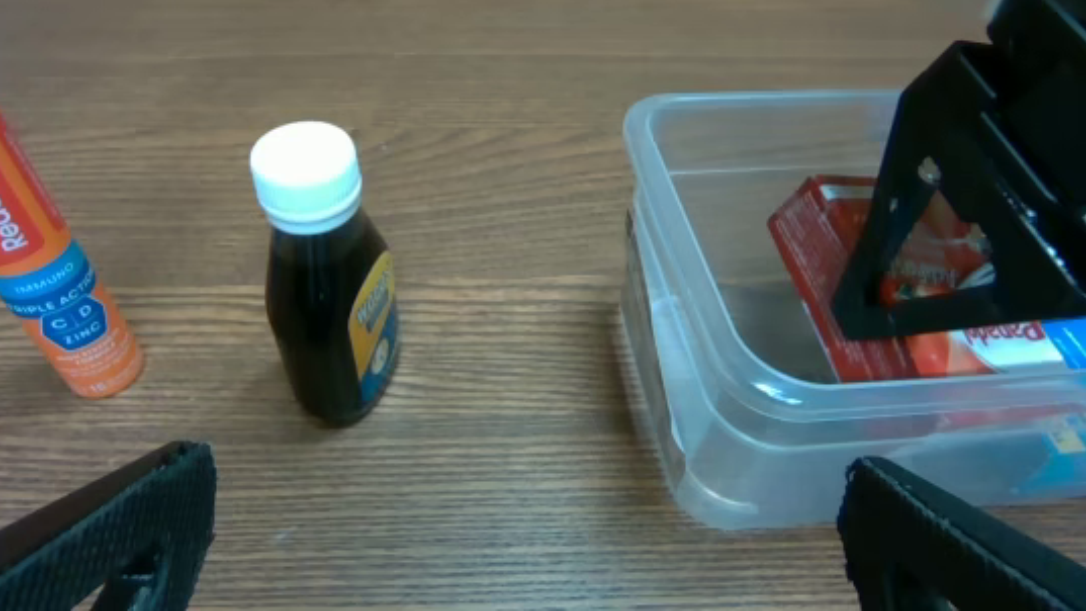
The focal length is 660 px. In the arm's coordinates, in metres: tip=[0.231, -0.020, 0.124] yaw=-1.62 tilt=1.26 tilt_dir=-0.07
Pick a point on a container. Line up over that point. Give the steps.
Container: at (755, 421)
Spot straight below the gripper: below the picture
Gap right in the picture: about 0.062 m
Gap up in the picture: about 0.043 m
Picture right, in the arm's axes = (cos(yaw), sin(yaw)) = (cos(-1.62), sin(-1.62)) = (-0.049, -0.999)
Picture up, in the arm's axes = (-sin(yaw), cos(yaw)) = (0.999, -0.049)
Move = gap right * picture right + gap up * picture up = 0.062 * (-0.049, -0.999) + 0.043 * (0.999, -0.049) = (0.040, -0.064) m
Target = tip + move = (0.231, -0.020) + (0.040, -0.064) = (0.271, -0.084) m
Length of the move = sqrt(0.040^2 + (-0.064)^2) = 0.075 m
Lined up already (within 0.02 m)? 0.075 >= 0.02, so no
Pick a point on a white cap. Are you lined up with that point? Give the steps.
White cap: at (302, 154)
Spot straight below the gripper: below the picture
Gap right in the picture: about -0.060 m
Gap up in the picture: about 0.105 m
Picture right, in the arm's axes = (cos(yaw), sin(yaw)) = (cos(-1.62), sin(-1.62)) = (-0.049, -0.999)
Picture up, in the arm's axes = (-sin(yaw), cos(yaw)) = (0.999, -0.049)
Move = gap right * picture right + gap up * picture up = -0.060 * (-0.049, -0.999) + 0.105 * (0.999, -0.049) = (0.108, 0.055) m
Target = tip + move = (0.231, -0.020) + (0.108, 0.055) = (0.339, 0.035) m
Length of the move = sqrt(0.108^2 + 0.055^2) = 0.121 m
Lined up (within 0.02 m)? 0.121 >= 0.02, so no
